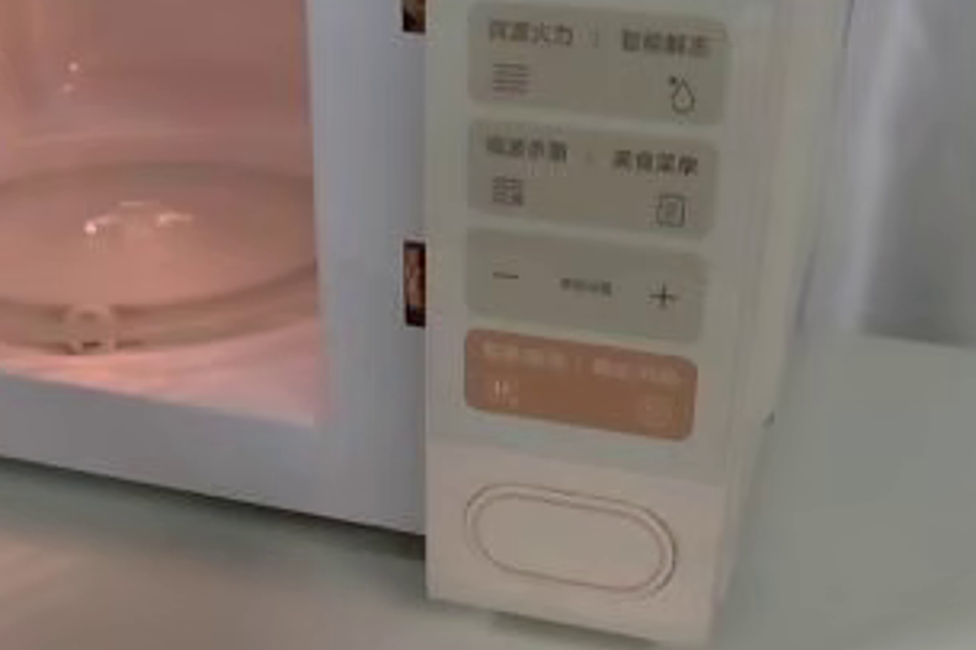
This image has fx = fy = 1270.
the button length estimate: 2.3 in.
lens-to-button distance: 13.4 in.
